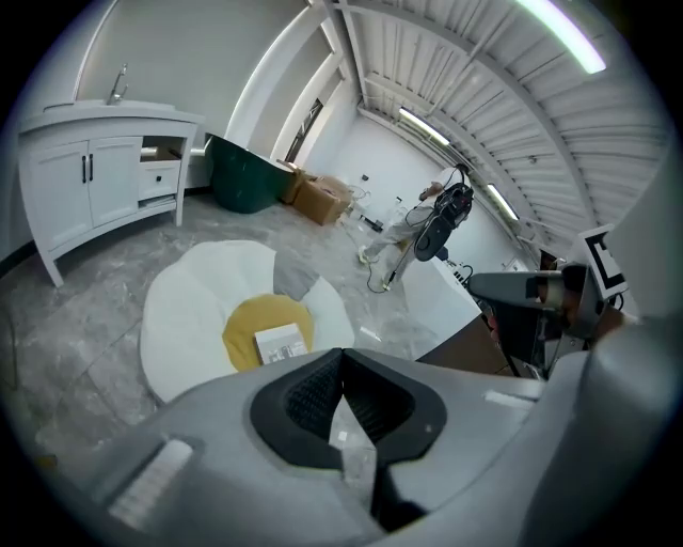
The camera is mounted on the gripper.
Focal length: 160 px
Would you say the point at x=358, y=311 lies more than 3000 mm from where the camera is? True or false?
False
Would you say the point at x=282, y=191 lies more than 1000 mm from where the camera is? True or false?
True
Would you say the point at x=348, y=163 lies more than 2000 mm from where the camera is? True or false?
True
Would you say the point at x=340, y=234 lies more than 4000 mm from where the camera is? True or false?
False
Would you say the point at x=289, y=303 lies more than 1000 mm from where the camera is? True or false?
False
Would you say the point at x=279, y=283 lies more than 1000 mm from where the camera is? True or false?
False
